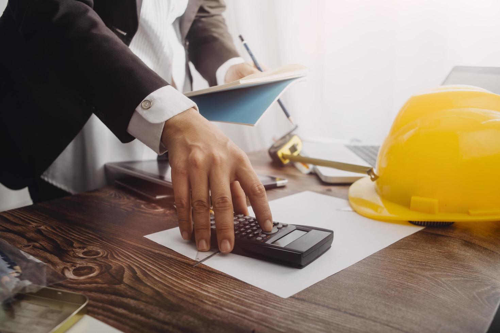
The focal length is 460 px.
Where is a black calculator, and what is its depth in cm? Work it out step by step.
Pixel: (278, 241)
Opposite edges: (212, 232), (329, 247)
Size in pixels = sqrt((329 - 212)**2 + (247 - 232)**2) = 118 px
Actual size ~ 12.0 cm
Distance from the camera = focal length * actual size / size in pixels = 460 * 12.0 / 118 = 46.8 cm
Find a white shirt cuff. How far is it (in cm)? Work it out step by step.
Pixel: (157, 116)
Opposite edges: (138, 139), (177, 91)
Size in pixels = sqrt((177 - 138)**2 + (139 - 91)**2) = 62 px
Actual size ~ 7.2 cm
Distance from the camera = focal length * actual size / size in pixels = 460 * 7.2 / 62 = 53.4 cm
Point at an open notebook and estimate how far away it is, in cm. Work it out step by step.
Pixel: (246, 95)
Opposite edges: (199, 111), (306, 73)
Size in pixels = sqrt((306 - 199)**2 + (111 - 73)**2) = 114 px
Actual size ~ 15.7 cm
Distance from the camera = focal length * actual size / size in pixels = 460 * 15.7 / 114 = 63.4 cm
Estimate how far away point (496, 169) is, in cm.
52.5
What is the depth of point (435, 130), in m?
0.54
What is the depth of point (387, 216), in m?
0.56
